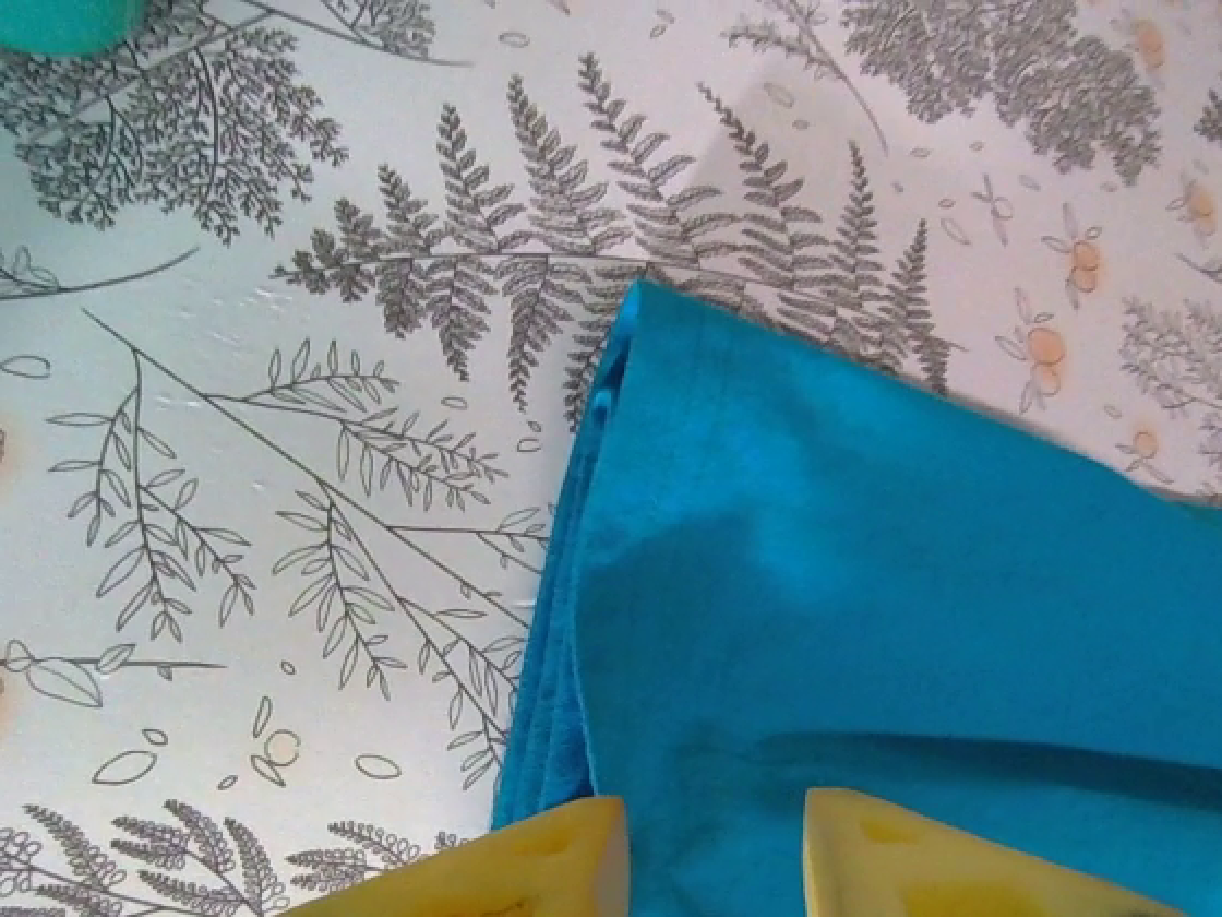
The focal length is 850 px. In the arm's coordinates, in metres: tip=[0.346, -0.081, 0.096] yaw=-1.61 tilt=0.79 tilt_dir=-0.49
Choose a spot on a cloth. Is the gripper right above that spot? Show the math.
Cloth: pixel (821, 577)
Going straight down, the gripper lands at: (566, 796)
Error right in the picture ≈ 0.054 m
Error up in the picture ≈ 0.043 m
Picture right, in the arm's axes = (cos(yaw), sin(yaw)) = (cos(-1.61), sin(-1.61)) = (-0.039, -0.999)
Picture up, in the arm's axes = (-sin(yaw), cos(yaw)) = (0.999, -0.039)
Move = error right * picture right + error up * picture up = 0.054 * (-0.039, -0.999) + 0.043 * (0.999, -0.039) = (0.041, -0.056) m
New position = tip + move = (0.346, -0.081) + (0.041, -0.056) = (0.387, -0.137) m
Length of the move = sqrt(0.041^2 + (-0.056)^2) = 0.069 m
Lined up (within 0.02 m)? 0.069 >= 0.02, so no
